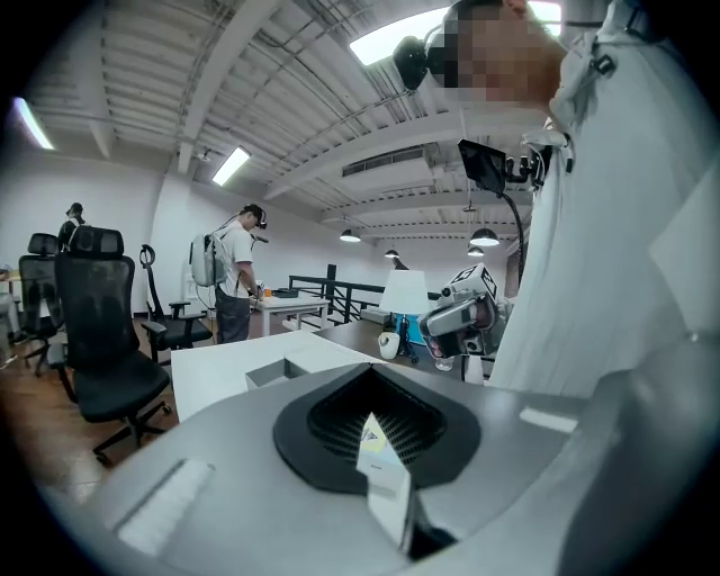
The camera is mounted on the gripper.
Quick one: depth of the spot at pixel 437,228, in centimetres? ~470.7 cm.
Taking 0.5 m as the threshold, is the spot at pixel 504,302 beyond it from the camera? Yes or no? No.
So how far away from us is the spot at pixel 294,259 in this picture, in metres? ~4.531 m.
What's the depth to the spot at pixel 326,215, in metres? ~4.986 m.
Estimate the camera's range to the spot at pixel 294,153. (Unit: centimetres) ~252.7 cm.
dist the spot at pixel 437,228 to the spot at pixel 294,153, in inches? ~164.3 in.
